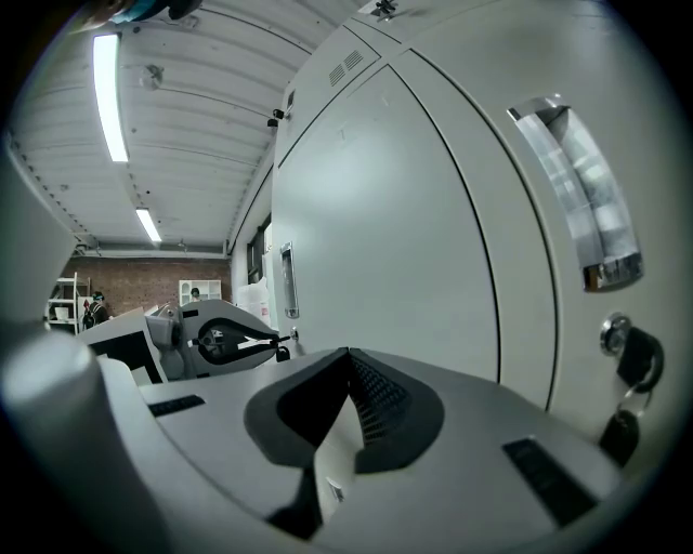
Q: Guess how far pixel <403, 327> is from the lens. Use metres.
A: That's 0.107 m.
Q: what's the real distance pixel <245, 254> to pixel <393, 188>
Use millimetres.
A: Around 4160 mm.
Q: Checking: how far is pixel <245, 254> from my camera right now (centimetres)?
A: Maybe 343.5 cm.
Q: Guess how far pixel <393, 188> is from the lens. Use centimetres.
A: The camera is 11.2 cm from pixel <393, 188>.
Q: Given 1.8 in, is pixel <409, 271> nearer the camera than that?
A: Nope.
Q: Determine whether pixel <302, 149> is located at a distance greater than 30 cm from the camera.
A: Nope.
